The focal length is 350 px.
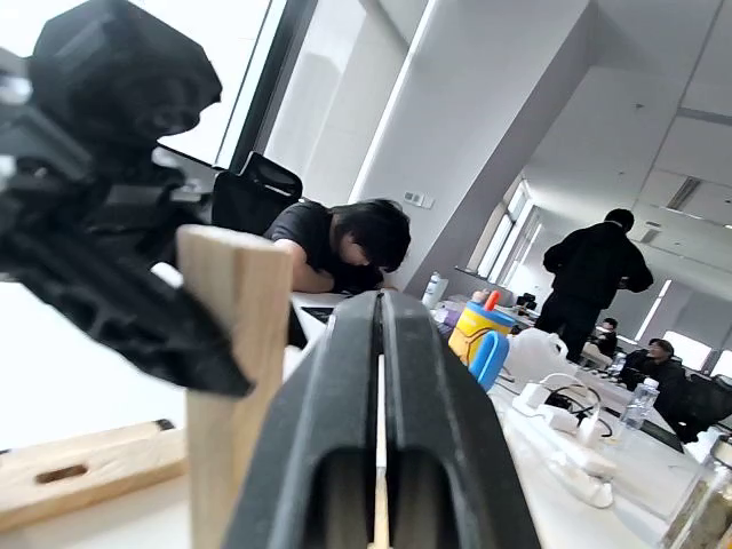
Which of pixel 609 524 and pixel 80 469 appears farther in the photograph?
pixel 609 524

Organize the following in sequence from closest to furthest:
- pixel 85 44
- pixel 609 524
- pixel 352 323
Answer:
pixel 352 323, pixel 85 44, pixel 609 524

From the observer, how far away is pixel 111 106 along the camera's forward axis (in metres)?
0.120

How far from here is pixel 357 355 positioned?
6.6 cm

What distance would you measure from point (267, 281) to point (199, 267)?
0.023m

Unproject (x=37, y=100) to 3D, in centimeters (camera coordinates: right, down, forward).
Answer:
(-11.1, -6.3, 11.2)

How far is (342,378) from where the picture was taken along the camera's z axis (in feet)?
0.204

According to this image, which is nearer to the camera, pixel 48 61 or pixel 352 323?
pixel 352 323

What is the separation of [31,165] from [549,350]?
2.999ft

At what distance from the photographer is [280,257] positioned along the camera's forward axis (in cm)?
13.2

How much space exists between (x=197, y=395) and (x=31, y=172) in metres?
0.091

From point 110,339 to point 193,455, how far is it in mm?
58

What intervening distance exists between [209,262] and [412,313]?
75 mm

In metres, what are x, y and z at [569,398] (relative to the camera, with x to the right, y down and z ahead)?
(0.410, 0.222, 0.721)

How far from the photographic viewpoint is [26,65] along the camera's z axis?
0.110 metres

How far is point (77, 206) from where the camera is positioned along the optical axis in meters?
0.120

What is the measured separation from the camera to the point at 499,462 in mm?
56

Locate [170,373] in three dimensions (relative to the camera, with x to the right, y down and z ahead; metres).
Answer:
(-0.066, 0.027, 0.114)

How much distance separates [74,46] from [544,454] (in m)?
0.627

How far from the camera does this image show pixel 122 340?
0.113 metres

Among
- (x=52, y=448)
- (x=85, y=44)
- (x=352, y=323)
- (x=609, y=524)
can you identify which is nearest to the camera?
(x=352, y=323)

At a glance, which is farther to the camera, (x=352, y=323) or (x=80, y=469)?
(x=80, y=469)

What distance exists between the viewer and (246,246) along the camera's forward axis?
11.6cm
